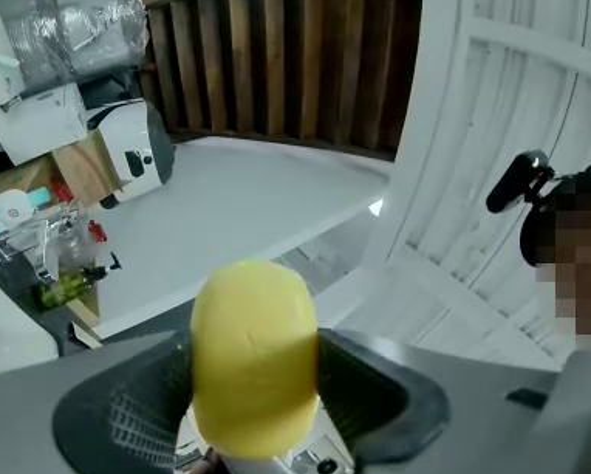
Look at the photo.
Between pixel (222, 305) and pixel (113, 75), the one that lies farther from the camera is pixel (113, 75).
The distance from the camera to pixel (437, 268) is 1.8 m.
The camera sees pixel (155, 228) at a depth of 1.1 m.
